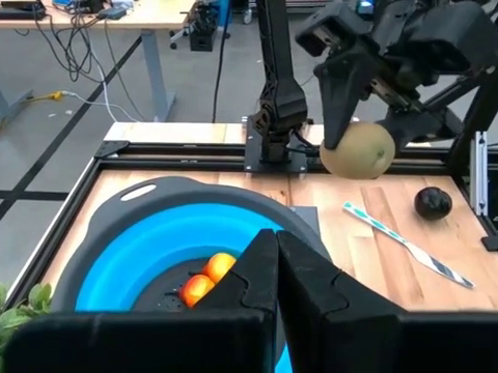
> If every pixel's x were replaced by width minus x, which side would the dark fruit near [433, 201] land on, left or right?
Left
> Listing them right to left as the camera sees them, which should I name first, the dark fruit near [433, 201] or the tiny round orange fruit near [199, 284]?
The dark fruit
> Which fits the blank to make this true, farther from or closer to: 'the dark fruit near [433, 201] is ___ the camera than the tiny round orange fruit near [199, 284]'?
Farther from
